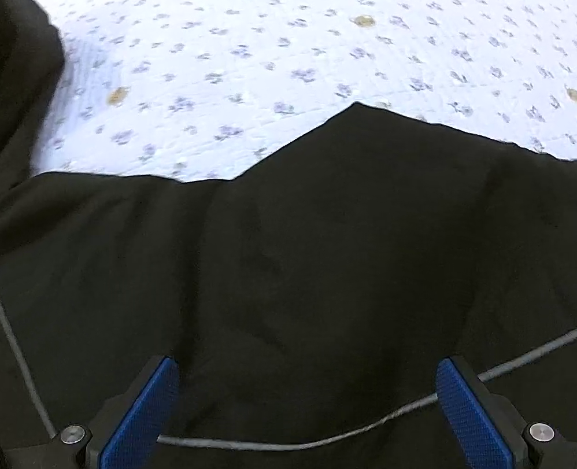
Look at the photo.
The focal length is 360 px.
Query: I wonder if the bed @ (376, 9) is further away from the camera than the black hooded jacket @ (318, 269). Yes or no?
Result: Yes.
Query: Estimate the camera's range to the spot at pixel (384, 29). I need it in inches. No need to be exact. Leave out the unit.
Result: 11
Query: Which one's nearer, the spot at pixel (365, 462) or the spot at pixel (442, 76)?
Result: spot at pixel (365, 462)
Query: So how far away from us is the spot at pixel (259, 432) in this picture, in inches? No need to be exact. Leave out the unit.
Result: 5
Query: From the camera, how far is the spot at pixel (106, 122), in inches? No need to be exact. Leave out the unit.
Result: 10
Query: What's the depth of the spot at pixel (358, 361) in this frame, in inches? No need to be exact. Leave out the unit.
Result: 5
